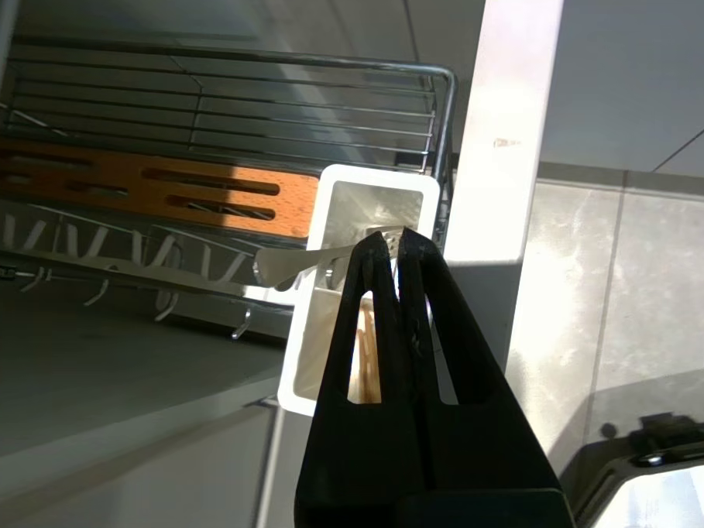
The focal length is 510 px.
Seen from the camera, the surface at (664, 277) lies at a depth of 32.7 inches.
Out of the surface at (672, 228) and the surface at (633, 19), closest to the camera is the surface at (633, 19).
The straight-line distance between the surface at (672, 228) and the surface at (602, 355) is 9.4 inches.
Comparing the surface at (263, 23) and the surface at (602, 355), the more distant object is the surface at (602, 355).
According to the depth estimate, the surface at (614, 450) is 32.0 inches from the camera.
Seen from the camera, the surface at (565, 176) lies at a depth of 34.0 inches.
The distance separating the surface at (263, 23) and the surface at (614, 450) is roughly 31.9 inches.
